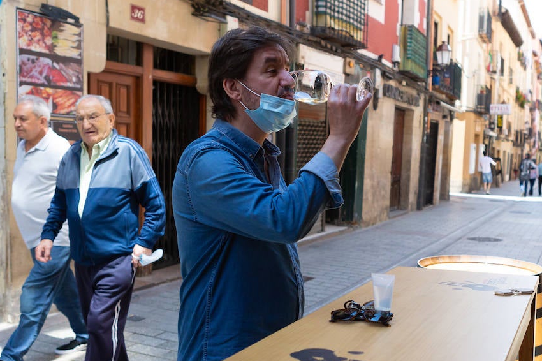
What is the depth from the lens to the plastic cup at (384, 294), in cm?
201.0
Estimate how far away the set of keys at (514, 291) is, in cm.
236.9
